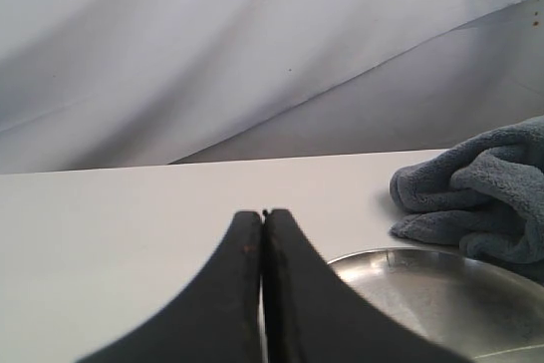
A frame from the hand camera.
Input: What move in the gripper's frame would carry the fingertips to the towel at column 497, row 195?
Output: right 14.9 cm, down 7.3 cm, forward 17.6 cm
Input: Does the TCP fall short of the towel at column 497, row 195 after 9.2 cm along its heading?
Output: yes
